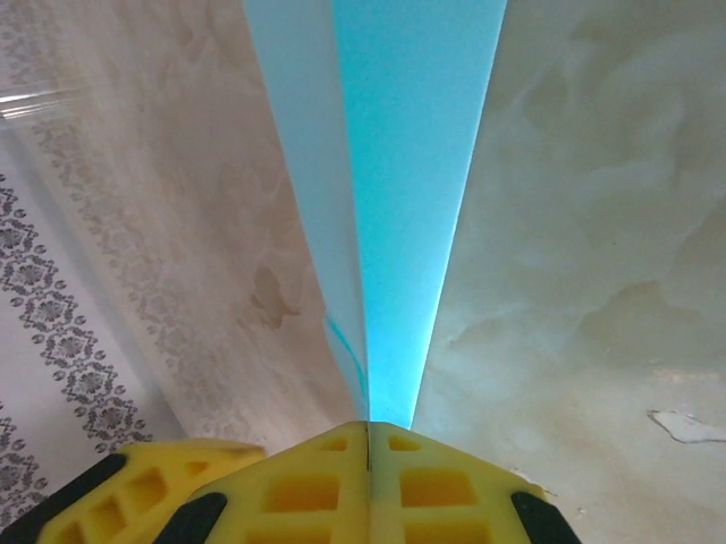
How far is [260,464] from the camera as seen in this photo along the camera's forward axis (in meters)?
0.072

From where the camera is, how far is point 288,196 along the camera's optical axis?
0.155 metres

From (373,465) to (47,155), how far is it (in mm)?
804

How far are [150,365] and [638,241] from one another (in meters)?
0.720

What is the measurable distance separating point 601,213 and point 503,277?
0.027 m

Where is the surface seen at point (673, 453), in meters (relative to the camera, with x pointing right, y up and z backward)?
(0.062, -0.036, -0.089)

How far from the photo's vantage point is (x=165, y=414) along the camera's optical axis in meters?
0.676

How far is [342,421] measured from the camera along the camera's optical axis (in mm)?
205

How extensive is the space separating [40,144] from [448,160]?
0.789 meters

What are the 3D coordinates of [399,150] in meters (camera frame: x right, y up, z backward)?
(0.008, 0.029, -0.102)

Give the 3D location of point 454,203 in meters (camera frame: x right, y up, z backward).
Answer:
(0.021, 0.017, -0.103)

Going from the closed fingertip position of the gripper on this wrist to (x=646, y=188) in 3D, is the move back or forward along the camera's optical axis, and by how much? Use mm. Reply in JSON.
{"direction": "back", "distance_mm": 21}

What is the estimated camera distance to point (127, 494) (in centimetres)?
12.5

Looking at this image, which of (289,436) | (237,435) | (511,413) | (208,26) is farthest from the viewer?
(237,435)

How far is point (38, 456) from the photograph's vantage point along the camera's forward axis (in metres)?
0.594

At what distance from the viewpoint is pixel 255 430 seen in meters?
0.332

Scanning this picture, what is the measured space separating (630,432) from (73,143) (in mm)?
436

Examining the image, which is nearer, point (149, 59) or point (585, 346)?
point (585, 346)

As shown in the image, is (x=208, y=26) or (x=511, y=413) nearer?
(x=511, y=413)

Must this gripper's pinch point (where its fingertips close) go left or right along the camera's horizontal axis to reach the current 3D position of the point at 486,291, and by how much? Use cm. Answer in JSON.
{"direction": "right", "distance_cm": 2.9}

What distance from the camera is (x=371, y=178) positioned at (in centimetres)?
10.9

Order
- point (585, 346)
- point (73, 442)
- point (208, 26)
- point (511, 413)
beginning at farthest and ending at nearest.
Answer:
point (73, 442) → point (208, 26) → point (511, 413) → point (585, 346)

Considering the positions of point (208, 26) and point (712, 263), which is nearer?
point (712, 263)

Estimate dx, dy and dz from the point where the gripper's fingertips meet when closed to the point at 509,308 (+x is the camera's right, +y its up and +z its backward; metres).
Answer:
(0.034, 0.028, -0.011)

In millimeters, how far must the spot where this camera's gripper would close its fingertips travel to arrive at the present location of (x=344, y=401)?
102

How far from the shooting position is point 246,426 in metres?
0.348

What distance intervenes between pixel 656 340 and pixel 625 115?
4.1 cm
